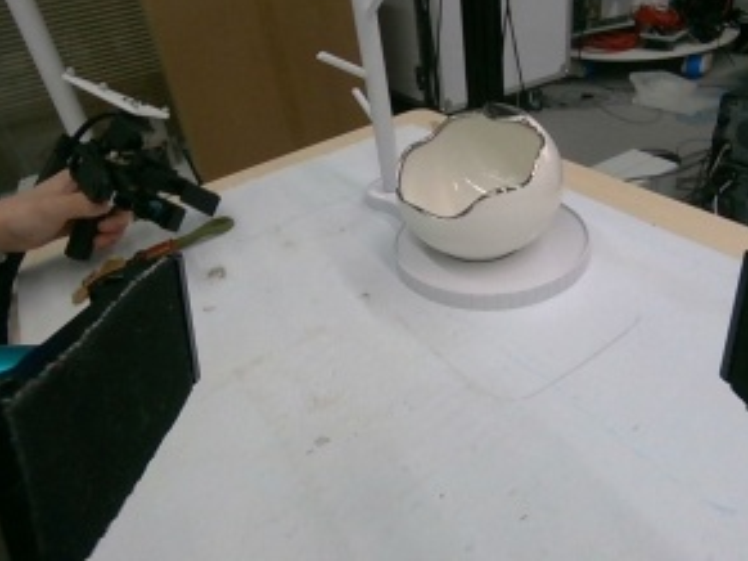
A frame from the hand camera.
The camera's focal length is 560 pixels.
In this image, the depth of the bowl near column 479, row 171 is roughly 488 mm.
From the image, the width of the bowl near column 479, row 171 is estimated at 130 mm.
